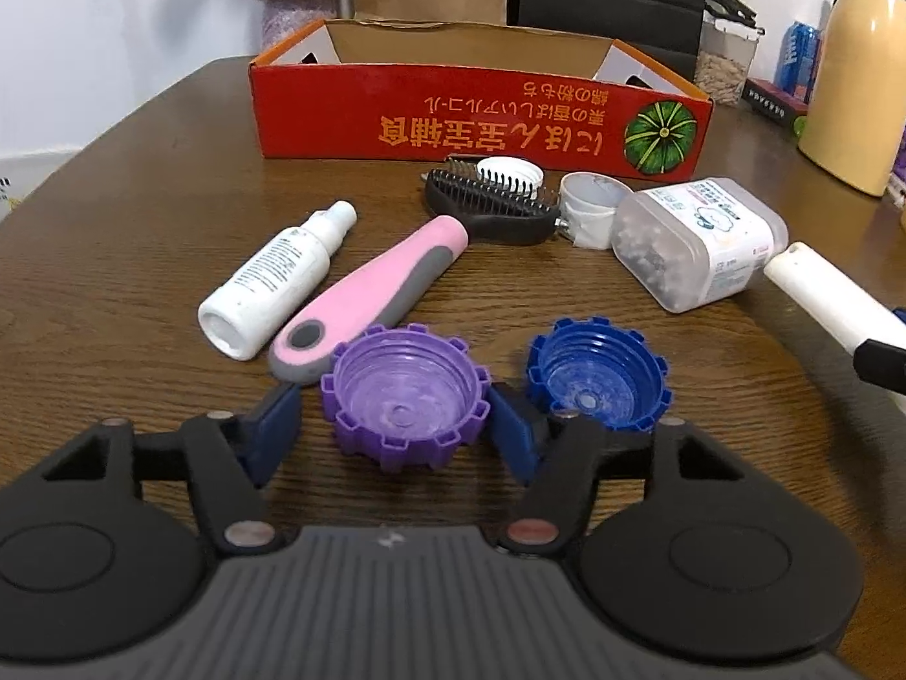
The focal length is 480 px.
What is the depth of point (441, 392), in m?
0.15
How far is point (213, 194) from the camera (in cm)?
29.3
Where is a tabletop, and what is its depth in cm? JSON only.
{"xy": [72, 244], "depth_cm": 25.2}
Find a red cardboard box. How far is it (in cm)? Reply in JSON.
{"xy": [460, 127], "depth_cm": 30.5}
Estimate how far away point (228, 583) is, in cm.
4.7
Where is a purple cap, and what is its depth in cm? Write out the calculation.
Location: (406, 402)
Edges: (322, 404), (488, 392)
Size in the image = √((488 − 322)² + (404 − 392)²) = 166 px
Actual size ≈ 5.0 cm
Depth = focal length × actual size / size in the image = 480 × 5.0 / 166 = 14.5 cm
